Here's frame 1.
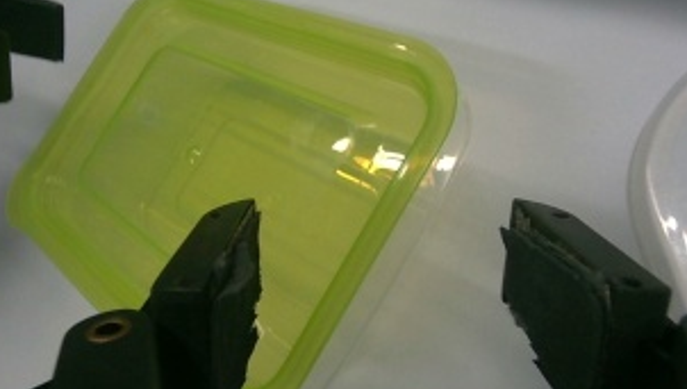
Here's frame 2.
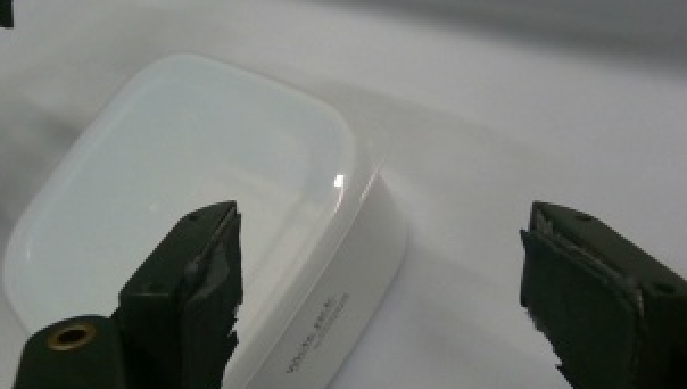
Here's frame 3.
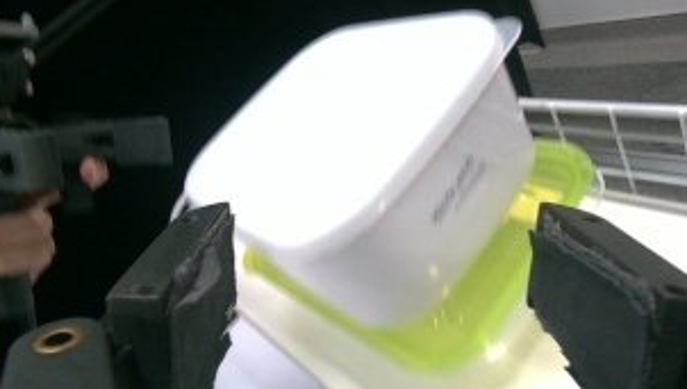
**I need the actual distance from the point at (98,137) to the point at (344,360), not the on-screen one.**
about 17.5 centimeters

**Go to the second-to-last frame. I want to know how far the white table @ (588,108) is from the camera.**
about 18.2 centimeters

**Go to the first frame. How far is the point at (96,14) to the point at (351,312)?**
about 25.7 centimeters

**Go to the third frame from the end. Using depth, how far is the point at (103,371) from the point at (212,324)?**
about 1.6 centimeters

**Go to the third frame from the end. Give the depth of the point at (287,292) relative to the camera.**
about 17.7 centimeters

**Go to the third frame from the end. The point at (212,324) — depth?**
about 7.1 centimeters

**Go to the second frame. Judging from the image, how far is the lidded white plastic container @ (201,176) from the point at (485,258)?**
about 10.0 centimeters

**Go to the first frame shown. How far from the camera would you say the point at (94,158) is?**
about 24.9 centimeters

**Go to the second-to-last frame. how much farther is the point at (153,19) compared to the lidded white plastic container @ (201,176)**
about 18.3 centimeters

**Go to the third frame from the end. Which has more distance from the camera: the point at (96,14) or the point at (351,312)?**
the point at (96,14)

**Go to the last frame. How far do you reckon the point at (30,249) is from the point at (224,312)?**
about 24.7 centimeters

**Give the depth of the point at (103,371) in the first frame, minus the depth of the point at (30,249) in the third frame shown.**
-22.0 centimeters

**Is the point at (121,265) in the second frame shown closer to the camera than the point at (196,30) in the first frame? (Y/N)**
Y

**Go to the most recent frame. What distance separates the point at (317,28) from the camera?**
about 138.8 centimeters

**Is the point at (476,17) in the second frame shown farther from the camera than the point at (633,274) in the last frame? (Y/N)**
Y

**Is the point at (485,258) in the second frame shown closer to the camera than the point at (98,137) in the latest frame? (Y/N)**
Y

